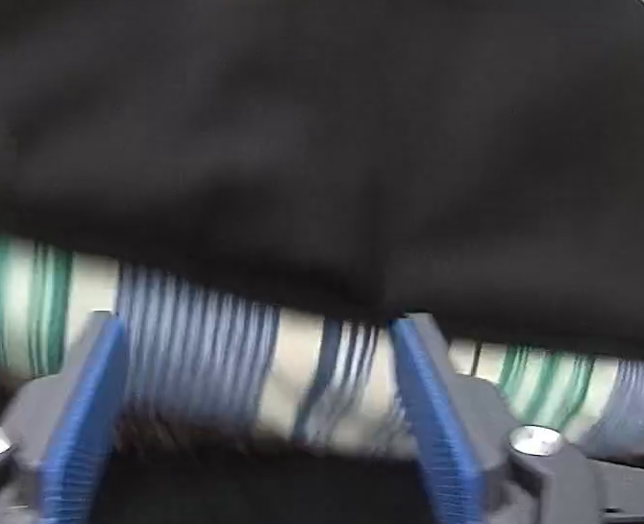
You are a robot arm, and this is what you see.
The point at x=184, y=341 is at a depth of 0.198 metres.
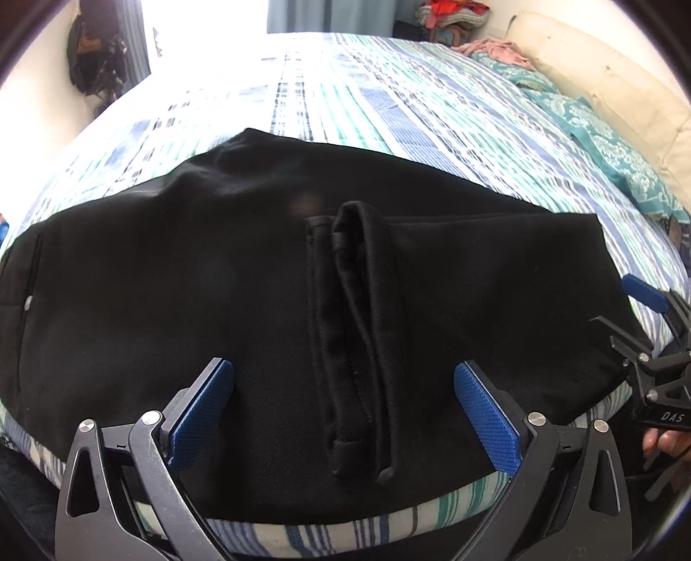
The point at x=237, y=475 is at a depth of 0.084 metres.
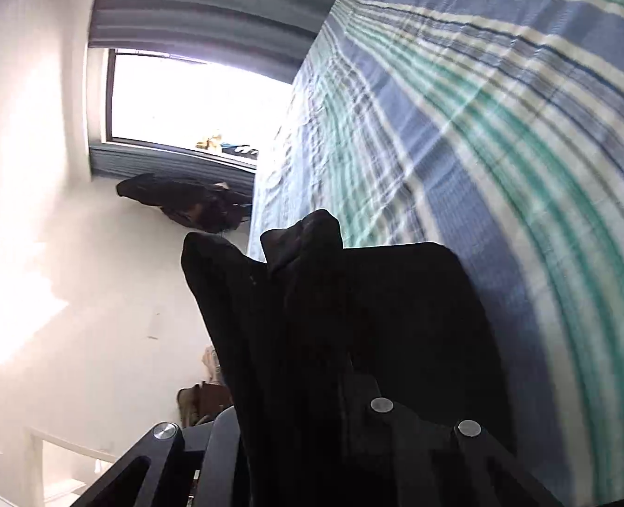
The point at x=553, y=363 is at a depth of 0.101 metres.
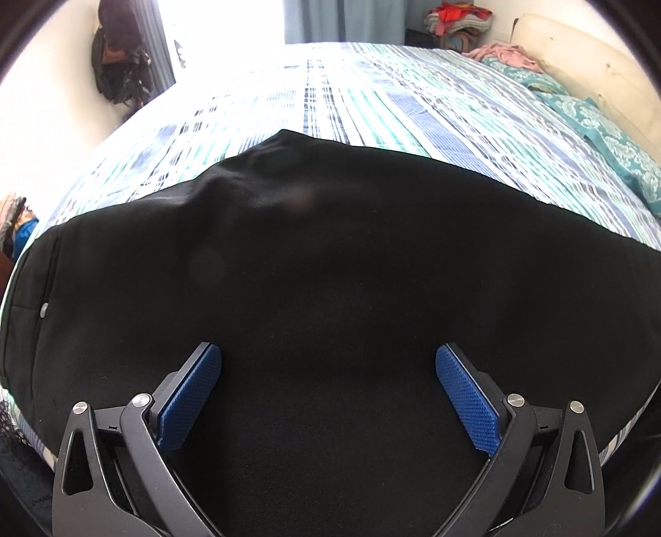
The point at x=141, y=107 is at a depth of 1.411 metres.
